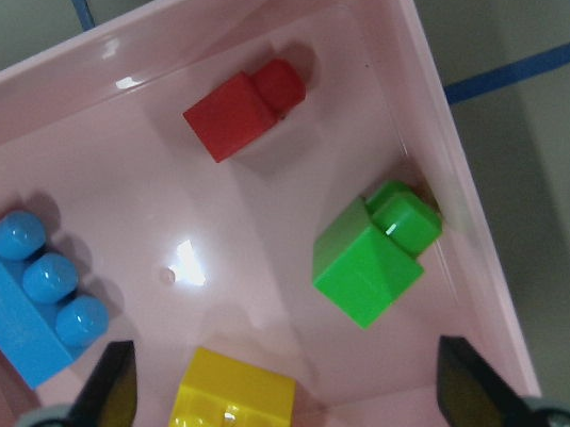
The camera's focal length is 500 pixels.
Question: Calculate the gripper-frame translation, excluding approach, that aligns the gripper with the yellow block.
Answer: 2.4 cm to the left and 7.9 cm down.

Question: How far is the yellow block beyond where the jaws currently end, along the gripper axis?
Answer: It's 11.0 cm.

